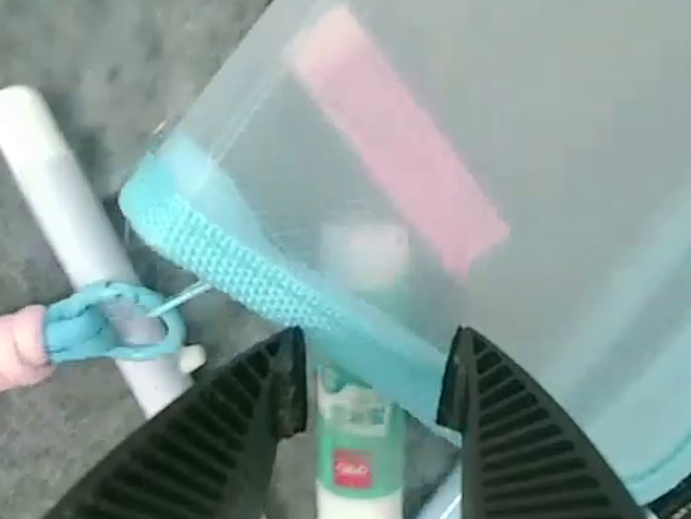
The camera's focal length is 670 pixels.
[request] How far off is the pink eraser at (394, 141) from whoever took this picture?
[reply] Around 0.150 m
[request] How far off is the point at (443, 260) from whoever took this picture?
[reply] Around 0.157 m
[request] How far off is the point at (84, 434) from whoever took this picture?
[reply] Around 0.164 m
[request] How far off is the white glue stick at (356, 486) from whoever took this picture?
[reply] Around 0.152 m
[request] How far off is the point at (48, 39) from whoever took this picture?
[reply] Around 0.142 m
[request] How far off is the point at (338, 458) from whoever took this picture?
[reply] Around 0.152 m
